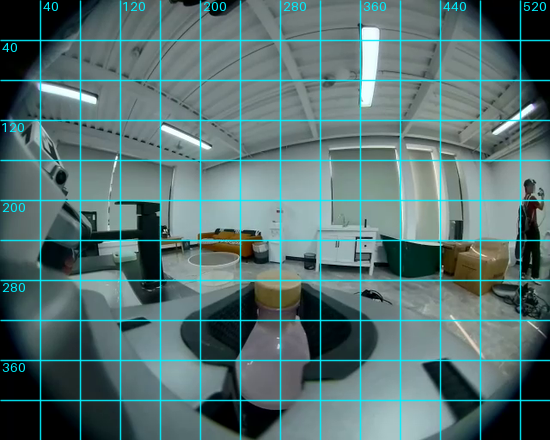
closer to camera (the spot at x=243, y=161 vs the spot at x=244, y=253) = the spot at x=244, y=253
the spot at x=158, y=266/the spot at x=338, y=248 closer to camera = the spot at x=158, y=266
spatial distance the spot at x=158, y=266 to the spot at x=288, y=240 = 2.85 m
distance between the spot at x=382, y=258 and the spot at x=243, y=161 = 4.18 m
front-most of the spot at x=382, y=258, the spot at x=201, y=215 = the spot at x=382, y=258
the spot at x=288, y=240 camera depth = 3.00 m
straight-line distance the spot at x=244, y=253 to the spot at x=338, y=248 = 1.90 m
